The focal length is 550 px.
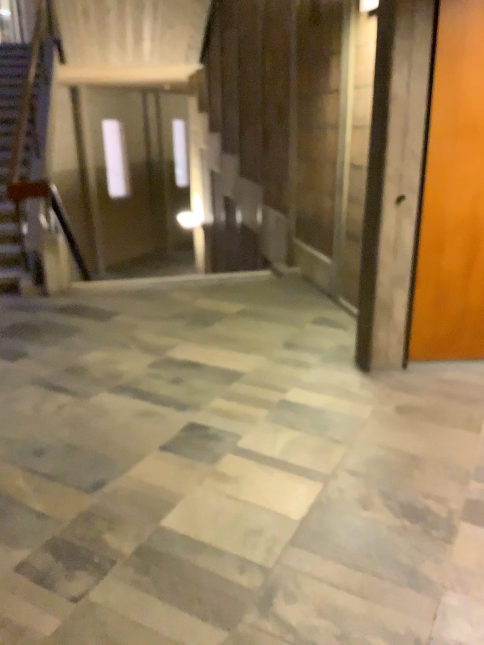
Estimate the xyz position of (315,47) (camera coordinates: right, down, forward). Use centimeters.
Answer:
(58, -208, 426)

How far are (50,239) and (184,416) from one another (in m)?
2.53

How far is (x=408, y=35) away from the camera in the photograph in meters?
2.63

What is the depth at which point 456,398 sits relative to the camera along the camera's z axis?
286 cm

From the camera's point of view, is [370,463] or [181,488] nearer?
[181,488]

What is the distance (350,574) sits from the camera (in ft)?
5.74

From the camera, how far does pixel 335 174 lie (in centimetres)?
423

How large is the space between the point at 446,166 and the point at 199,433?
6.03 ft

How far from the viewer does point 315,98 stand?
434 centimetres

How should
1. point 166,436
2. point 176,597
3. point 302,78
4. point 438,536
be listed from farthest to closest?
point 302,78 → point 166,436 → point 438,536 → point 176,597

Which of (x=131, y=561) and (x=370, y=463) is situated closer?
(x=131, y=561)

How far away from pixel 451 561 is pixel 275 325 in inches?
89.5

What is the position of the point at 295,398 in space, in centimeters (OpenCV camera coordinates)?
(28, 43, 288)

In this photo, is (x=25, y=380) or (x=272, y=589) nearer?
(x=272, y=589)

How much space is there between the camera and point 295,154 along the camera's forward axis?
4746 millimetres

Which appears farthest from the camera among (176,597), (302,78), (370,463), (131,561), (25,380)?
(302,78)

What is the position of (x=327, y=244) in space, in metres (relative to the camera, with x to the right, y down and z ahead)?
(0.71, -0.58, 4.46)

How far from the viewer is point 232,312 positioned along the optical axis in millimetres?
4184

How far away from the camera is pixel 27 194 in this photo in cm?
454

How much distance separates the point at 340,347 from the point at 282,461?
1.31 meters

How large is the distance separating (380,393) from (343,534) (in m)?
1.13

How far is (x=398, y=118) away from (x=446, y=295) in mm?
987

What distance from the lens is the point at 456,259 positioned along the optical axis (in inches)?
117
